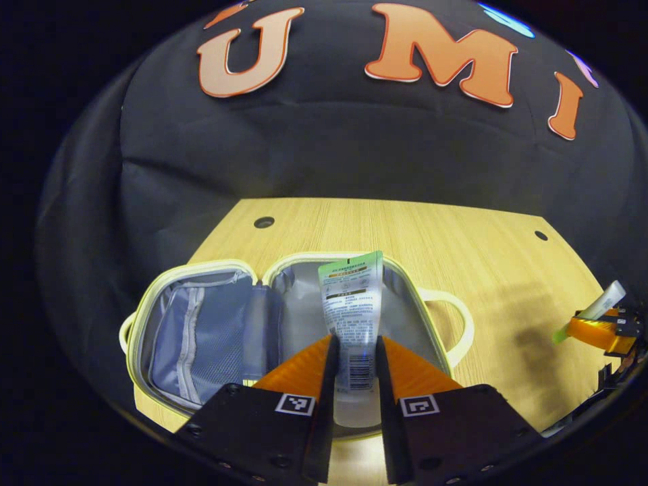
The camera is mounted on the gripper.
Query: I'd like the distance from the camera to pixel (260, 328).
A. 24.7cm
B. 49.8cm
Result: A
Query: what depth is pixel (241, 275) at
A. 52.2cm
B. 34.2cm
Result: B
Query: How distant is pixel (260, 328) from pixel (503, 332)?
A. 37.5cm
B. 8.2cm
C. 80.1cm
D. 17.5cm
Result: A
